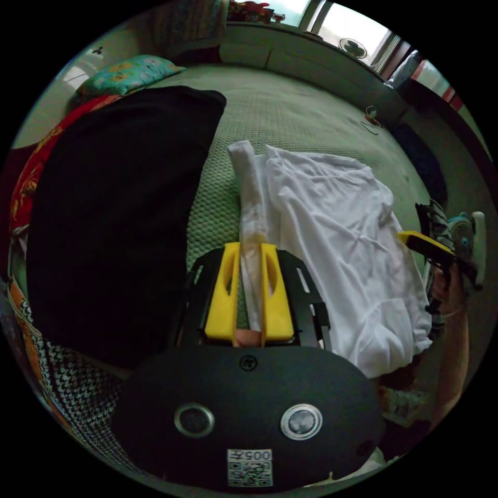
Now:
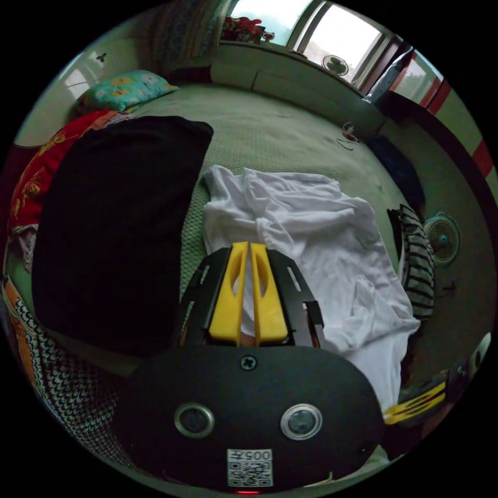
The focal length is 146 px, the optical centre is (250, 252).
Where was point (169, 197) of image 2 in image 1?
[170, 181]
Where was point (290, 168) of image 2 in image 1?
[319, 148]
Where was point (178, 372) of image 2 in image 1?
on the gripper
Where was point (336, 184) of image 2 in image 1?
[369, 171]
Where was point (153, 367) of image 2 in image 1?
on the gripper
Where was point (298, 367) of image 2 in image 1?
on the gripper
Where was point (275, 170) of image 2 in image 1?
[302, 149]
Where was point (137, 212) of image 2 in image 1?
[126, 204]
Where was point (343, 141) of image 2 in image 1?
[367, 125]
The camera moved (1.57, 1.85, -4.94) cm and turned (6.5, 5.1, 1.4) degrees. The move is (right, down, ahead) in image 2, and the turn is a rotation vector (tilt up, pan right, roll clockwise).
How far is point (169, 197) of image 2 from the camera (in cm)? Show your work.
In image 1: (170, 181)
Lens distortion: too large to triangulate
Depth by eye ~ 17.7 cm
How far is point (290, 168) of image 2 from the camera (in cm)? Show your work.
In image 1: (319, 148)
Lens distortion: too large to triangulate
Depth by eye ~ 33.5 cm
